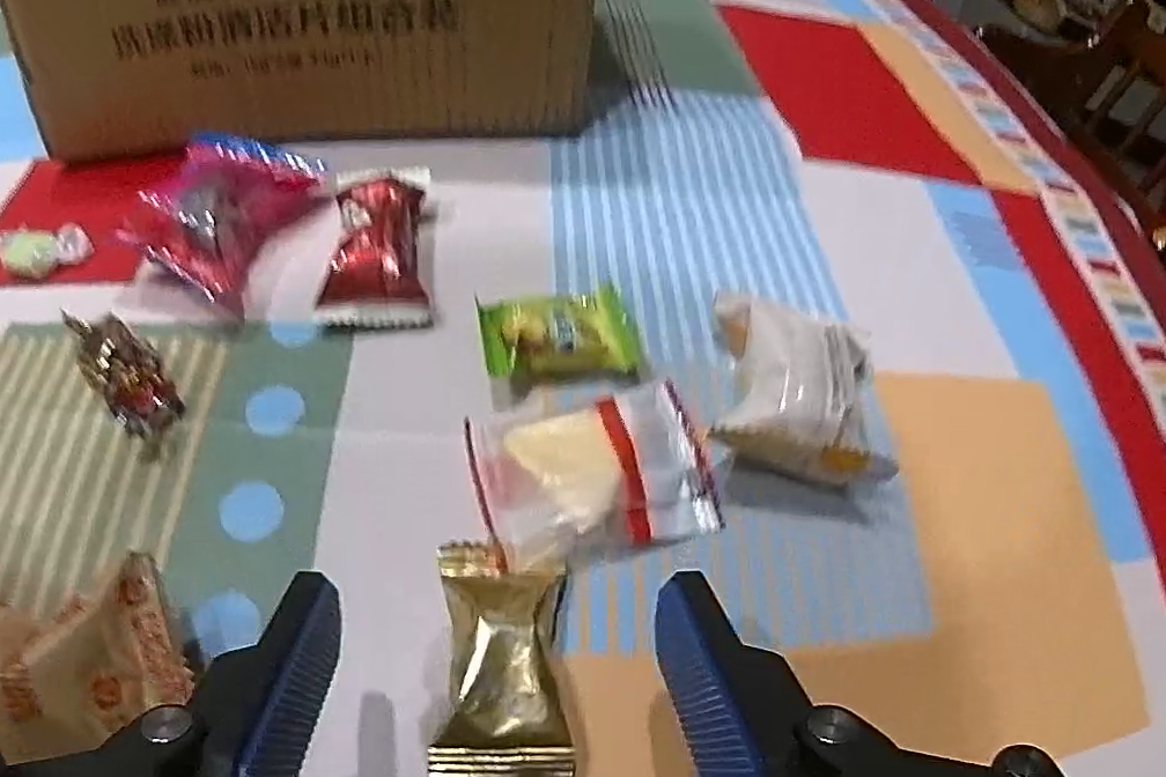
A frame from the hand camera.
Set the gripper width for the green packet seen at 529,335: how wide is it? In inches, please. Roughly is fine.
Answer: About 1 in.
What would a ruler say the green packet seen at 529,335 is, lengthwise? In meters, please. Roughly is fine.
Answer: About 0.04 m, I think.
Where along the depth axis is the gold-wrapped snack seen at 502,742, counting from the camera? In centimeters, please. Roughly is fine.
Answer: About 13 cm.
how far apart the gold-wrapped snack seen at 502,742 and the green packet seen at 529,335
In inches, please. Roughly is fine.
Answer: That's roughly 4 in.
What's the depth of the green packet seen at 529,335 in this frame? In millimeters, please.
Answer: The camera is 188 mm from the green packet seen at 529,335.
